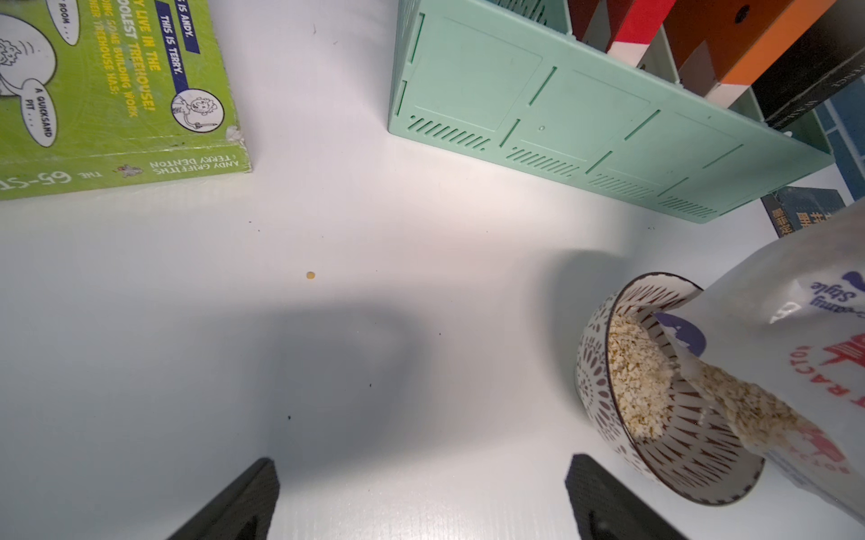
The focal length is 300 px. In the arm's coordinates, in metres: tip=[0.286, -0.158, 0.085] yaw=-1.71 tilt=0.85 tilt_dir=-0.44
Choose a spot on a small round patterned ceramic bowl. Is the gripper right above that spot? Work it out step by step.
Small round patterned ceramic bowl: pixel (698, 460)
Going straight down, the gripper lands at: (379, 436)
Error right in the picture ≈ 0.176 m
Error up in the picture ≈ -0.014 m
Picture right, in the arm's axes = (cos(yaw), sin(yaw)) = (cos(-1.71), sin(-1.71)) = (-0.139, -0.990)
Picture up, in the arm's axes = (-sin(yaw), cos(yaw)) = (0.990, -0.139)
Move = error right × picture right + error up × picture up = 0.176 × (-0.139, -0.990) + (-0.014) × (0.990, -0.139) = (-0.038, -0.172) m
New position = tip + move = (0.286, -0.158) + (-0.038, -0.172) = (0.248, -0.330) m
Length of the move = √((-0.038)² + (-0.172)²) = 0.176 m
Lined up (within 0.02 m)? 0.176 ≥ 0.02, so no
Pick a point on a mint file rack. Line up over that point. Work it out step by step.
Mint file rack: pixel (509, 94)
Going straight down, the gripper lands at: (379, 436)
Error right in the picture ≈ 0.060 m
Error up in the picture ≈ 0.182 m
Picture right, in the arm's axes = (cos(yaw), sin(yaw)) = (cos(-1.71), sin(-1.71)) = (-0.139, -0.990)
Picture up, in the arm's axes = (-sin(yaw), cos(yaw)) = (0.990, -0.139)
Move = error right × picture right + error up × picture up = 0.060 × (-0.139, -0.990) + 0.182 × (0.990, -0.139) = (0.172, -0.085) m
New position = tip + move = (0.286, -0.158) + (0.172, -0.085) = (0.458, -0.243) m
Length of the move = √(0.172² + (-0.085)²) = 0.192 m
Lined up to begin with (within 0.02 m)? 0.192 ≥ 0.02, so no
